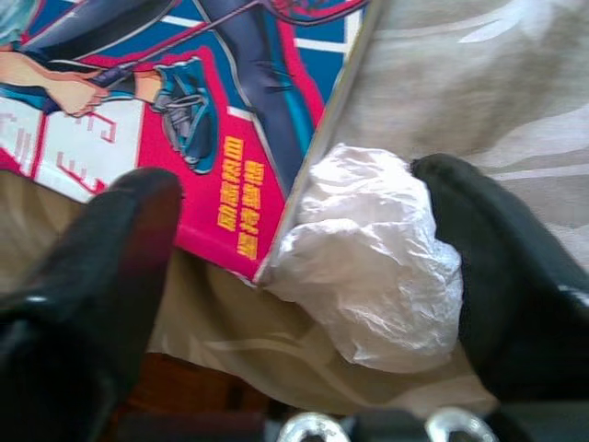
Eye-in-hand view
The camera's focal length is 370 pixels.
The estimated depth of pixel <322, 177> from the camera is 10 centimetres.
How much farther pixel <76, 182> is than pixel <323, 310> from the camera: 5 centimetres.
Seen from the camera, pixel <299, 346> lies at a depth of 12 centimetres.
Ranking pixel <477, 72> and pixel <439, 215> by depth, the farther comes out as pixel <477, 72>.
